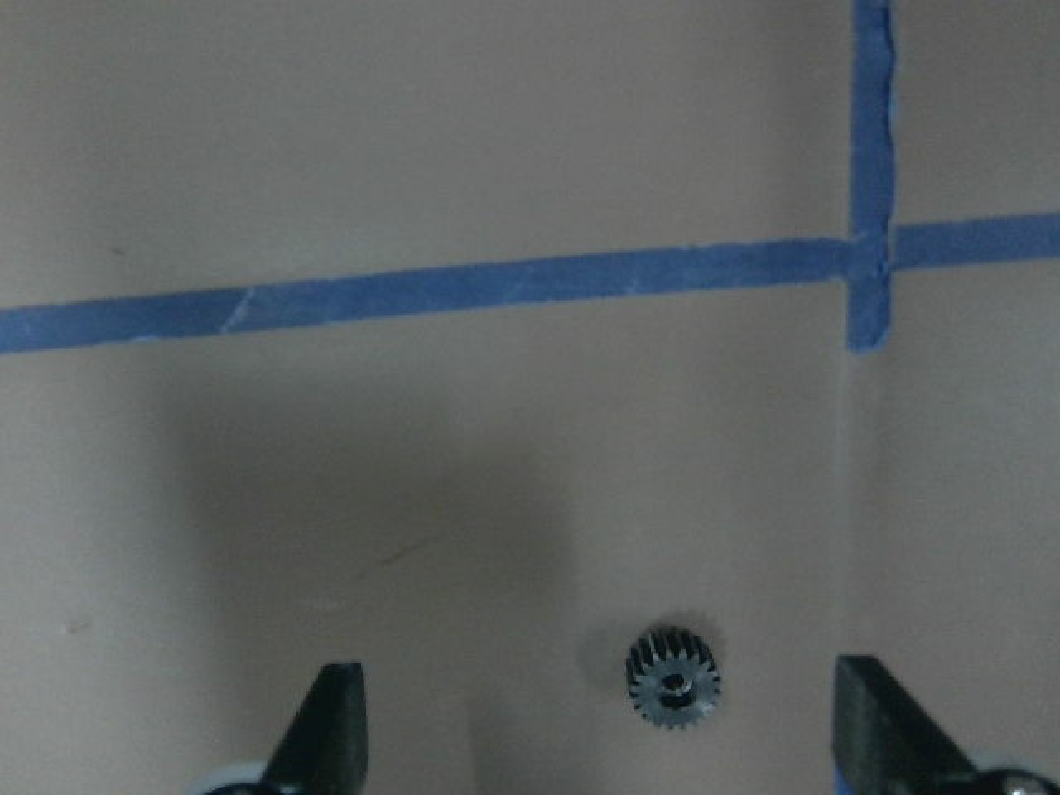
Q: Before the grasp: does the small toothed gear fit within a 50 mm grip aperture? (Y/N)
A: Y
